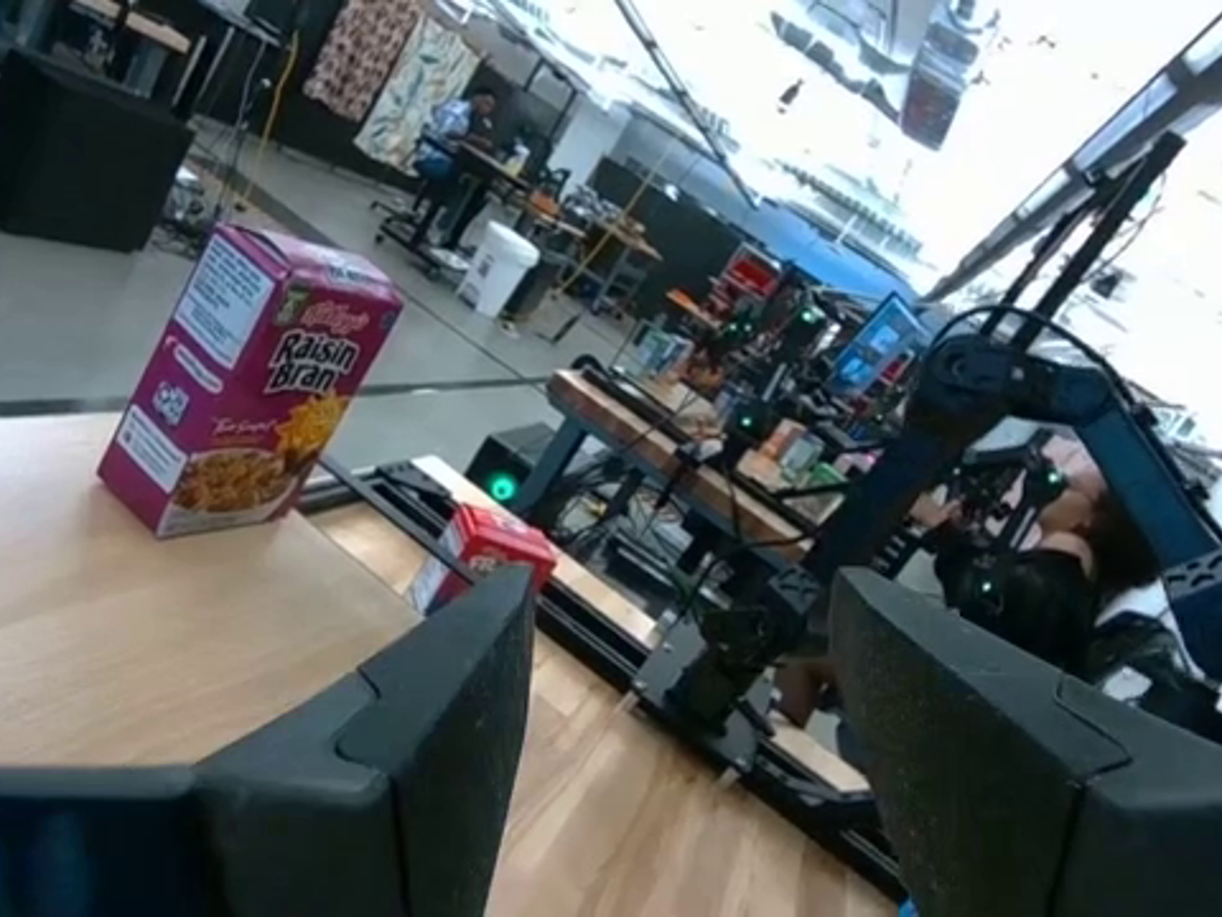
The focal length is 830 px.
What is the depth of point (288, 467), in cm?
36.7
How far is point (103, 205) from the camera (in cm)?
302.5
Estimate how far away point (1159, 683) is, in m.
0.544
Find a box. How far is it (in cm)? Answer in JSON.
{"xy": [288, 304], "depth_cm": 30.2}
